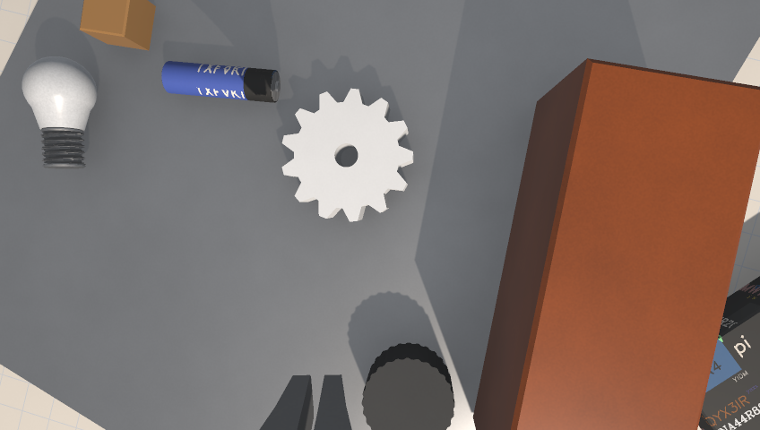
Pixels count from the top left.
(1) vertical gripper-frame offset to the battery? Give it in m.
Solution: up by 0.068 m
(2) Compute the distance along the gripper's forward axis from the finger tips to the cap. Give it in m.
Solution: 0.066 m
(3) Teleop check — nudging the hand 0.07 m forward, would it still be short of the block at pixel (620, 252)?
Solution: no
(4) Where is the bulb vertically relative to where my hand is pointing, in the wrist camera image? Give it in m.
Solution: up by 0.057 m
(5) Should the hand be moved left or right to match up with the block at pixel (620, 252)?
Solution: right
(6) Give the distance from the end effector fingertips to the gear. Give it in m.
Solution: 0.112 m
